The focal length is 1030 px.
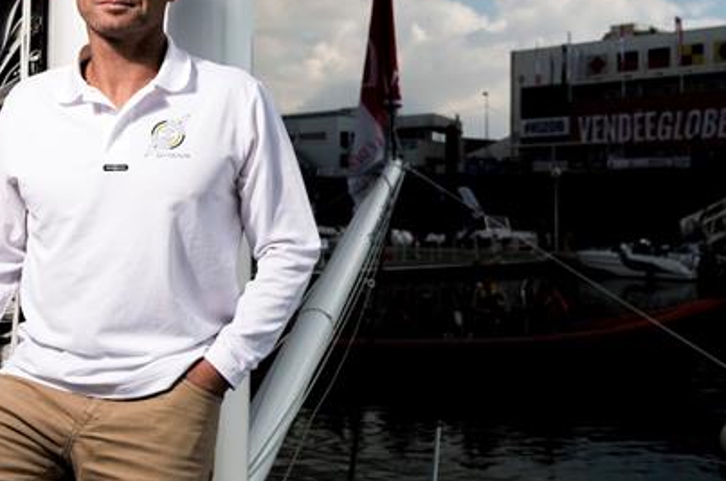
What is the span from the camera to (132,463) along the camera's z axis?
164cm

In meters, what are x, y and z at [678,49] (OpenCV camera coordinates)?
(16.69, -10.08, 54.72)

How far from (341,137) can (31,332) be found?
66.6 m

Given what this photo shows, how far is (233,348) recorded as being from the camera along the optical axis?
165 centimetres

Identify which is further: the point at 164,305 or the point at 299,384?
the point at 299,384

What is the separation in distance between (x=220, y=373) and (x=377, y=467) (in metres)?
12.1

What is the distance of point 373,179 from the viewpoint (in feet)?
18.1

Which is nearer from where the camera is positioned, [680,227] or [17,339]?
[17,339]

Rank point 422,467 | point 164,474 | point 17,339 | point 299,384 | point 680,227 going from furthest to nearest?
point 680,227
point 422,467
point 299,384
point 17,339
point 164,474

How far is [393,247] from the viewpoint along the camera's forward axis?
147 ft

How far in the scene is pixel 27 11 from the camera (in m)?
2.02

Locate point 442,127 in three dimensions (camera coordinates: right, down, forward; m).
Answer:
(5.47, -7.80, 71.09)

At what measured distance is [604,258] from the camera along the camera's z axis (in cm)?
3852

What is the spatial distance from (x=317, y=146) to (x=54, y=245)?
6719 centimetres

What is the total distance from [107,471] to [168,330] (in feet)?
0.81

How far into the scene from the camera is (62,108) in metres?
1.75

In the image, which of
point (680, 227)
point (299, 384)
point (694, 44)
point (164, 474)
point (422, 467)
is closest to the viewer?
point (164, 474)

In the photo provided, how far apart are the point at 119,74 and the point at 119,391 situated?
543 mm

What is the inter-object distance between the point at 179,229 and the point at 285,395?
56.3 inches

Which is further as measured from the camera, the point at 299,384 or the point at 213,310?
the point at 299,384

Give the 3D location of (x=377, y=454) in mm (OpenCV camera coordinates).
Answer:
(202, 2994, 14208)

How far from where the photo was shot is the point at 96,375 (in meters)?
1.67

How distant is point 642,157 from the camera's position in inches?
1987
